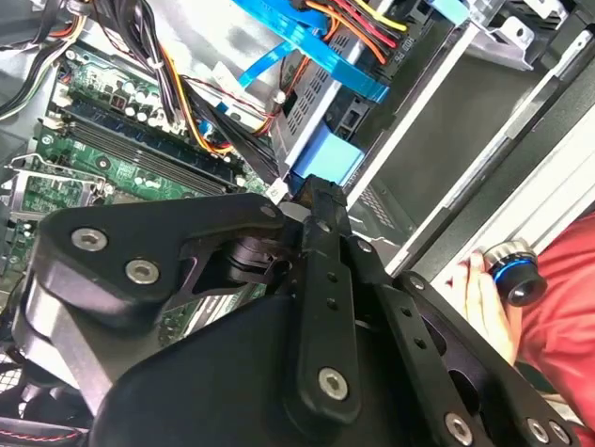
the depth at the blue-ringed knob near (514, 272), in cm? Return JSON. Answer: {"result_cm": 42.4}
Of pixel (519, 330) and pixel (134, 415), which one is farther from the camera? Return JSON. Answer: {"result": "pixel (519, 330)"}
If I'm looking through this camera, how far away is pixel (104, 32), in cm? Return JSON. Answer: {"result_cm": 26.3}
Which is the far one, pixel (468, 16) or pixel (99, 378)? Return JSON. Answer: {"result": "pixel (468, 16)"}
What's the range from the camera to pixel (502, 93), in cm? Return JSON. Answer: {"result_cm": 20.4}
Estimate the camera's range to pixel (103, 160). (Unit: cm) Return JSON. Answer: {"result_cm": 31.0}
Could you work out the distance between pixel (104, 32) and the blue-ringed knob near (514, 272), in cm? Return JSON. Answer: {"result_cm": 46.1}
